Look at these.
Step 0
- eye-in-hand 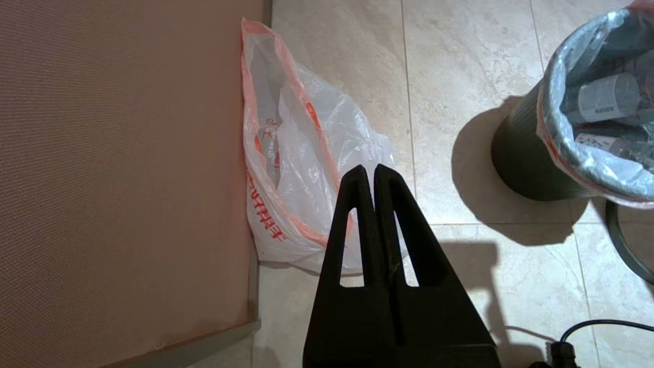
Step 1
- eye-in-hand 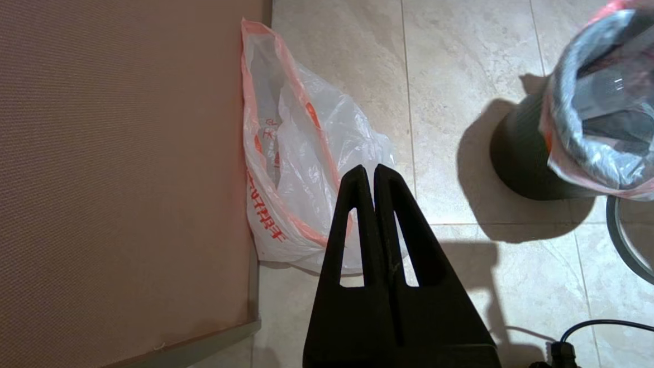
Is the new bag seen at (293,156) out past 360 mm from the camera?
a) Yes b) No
a) Yes
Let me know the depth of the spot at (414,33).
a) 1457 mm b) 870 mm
b) 870 mm
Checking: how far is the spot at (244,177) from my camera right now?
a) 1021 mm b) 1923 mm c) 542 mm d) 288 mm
c) 542 mm
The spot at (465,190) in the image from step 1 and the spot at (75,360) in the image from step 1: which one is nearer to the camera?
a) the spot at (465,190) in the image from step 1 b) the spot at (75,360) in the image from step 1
b) the spot at (75,360) in the image from step 1
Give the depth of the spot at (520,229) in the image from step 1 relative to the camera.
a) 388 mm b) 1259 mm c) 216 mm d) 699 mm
d) 699 mm
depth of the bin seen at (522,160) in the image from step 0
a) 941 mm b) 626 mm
b) 626 mm
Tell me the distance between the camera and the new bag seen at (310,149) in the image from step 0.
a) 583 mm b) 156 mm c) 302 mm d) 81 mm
a) 583 mm
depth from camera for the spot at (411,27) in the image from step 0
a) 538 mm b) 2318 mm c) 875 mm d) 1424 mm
c) 875 mm
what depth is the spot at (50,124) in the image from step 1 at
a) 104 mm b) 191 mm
b) 191 mm
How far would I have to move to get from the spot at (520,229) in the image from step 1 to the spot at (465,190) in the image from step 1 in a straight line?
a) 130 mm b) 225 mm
a) 130 mm
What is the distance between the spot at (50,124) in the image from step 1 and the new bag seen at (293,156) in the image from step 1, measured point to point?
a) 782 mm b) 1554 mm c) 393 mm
c) 393 mm
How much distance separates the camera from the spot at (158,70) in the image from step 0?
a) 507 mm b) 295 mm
b) 295 mm
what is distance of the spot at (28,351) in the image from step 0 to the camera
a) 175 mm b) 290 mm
a) 175 mm
